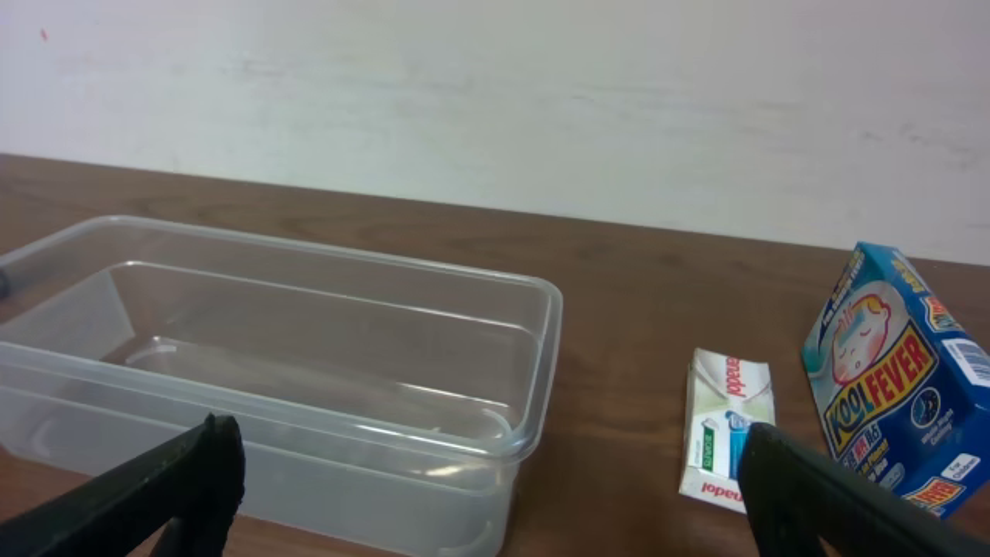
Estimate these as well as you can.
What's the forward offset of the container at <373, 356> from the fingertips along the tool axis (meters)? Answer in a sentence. Along where the gripper points, the separation between its tips and the container at <373, 356> is 0.221 m.
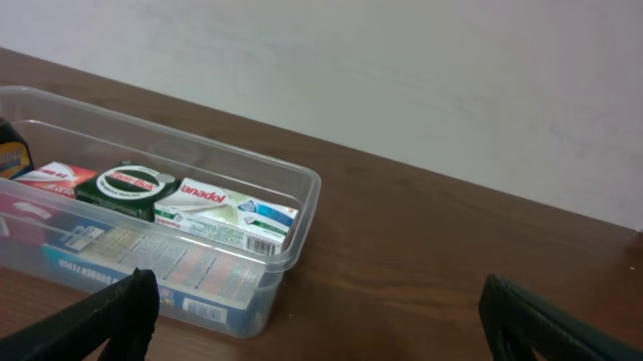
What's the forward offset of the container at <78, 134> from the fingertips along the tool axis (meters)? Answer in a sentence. Along where the gripper points, the separation between its tips and the container at <78, 134> is 0.243 m.
